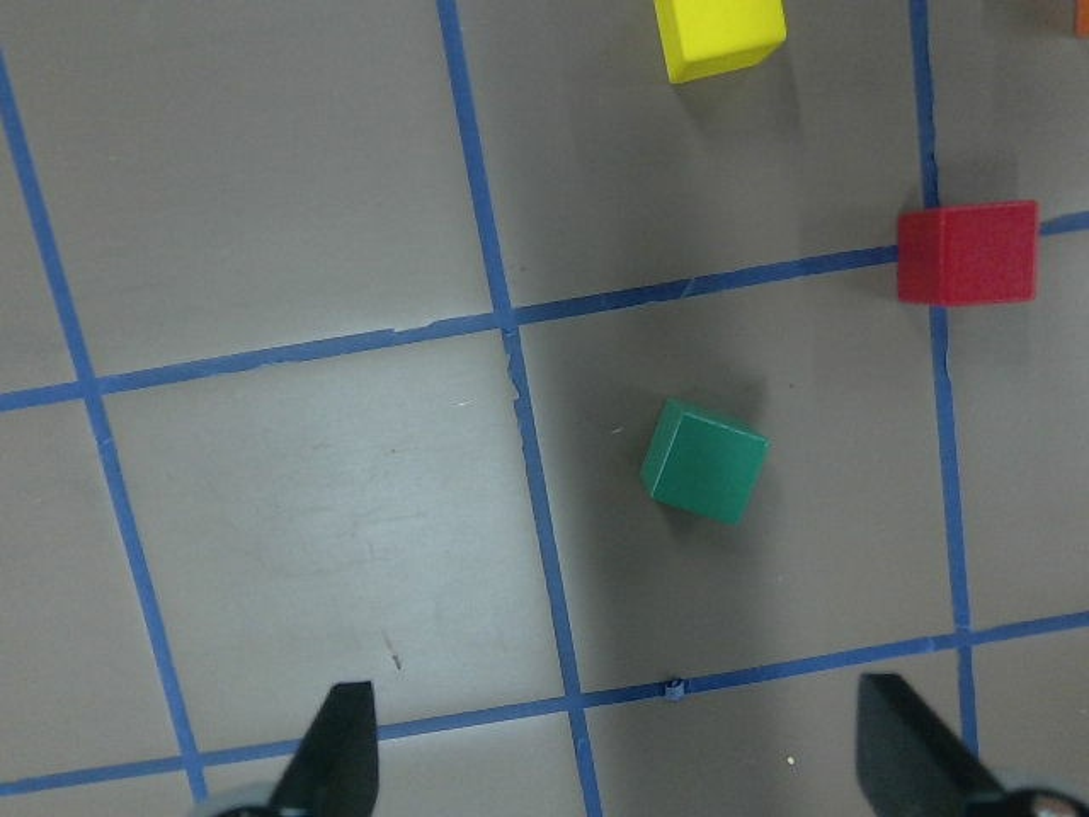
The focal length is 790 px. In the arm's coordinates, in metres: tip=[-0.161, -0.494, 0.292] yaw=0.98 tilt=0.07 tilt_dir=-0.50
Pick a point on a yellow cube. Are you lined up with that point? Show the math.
Yellow cube: at (708, 34)
Going straight down, the gripper lands at: (567, 421)
Offset right in the image ≈ 0.067 m
Offset up in the image ≈ 0.194 m
Image right, in the arm's axes = (cos(yaw), sin(yaw)) = (cos(0.98), sin(0.98)) = (0.557, 0.830)
Image up, in the arm's axes = (-sin(yaw), cos(yaw)) = (-0.830, 0.557)
Move = offset right × image right + offset up × image up = 0.067 × (0.557, 0.830) + 0.194 × (-0.830, 0.557) = (-0.124, 0.164) m
Target = tip + move = (-0.161, -0.494) + (-0.124, 0.164) = (-0.285, -0.330) m
Distance to move = √((-0.124)² + 0.164²) = 0.206 m
Lined up (within 0.02 m)? 0.206 ≥ 0.02, so no
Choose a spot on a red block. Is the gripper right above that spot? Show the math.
Red block: at (965, 256)
Going straight down, the gripper lands at: (567, 421)
Offset right in the image ≈ 0.197 m
Offset up in the image ≈ 0.091 m
Image right, in the arm's axes = (cos(yaw), sin(yaw)) = (cos(0.98), sin(0.98)) = (0.557, 0.830)
Image up, in the arm's axes = (-sin(yaw), cos(yaw)) = (-0.830, 0.557)
Move = offset right × image right + offset up × image up = 0.197 × (0.557, 0.830) + 0.091 × (-0.830, 0.557) = (0.034, 0.214) m
Target = tip + move = (-0.161, -0.494) + (0.034, 0.214) = (-0.127, -0.280) m
Distance to move = √(0.034² + 0.214²) = 0.217 m
Lined up (within 0.02 m)? 0.217 ≥ 0.02, so no
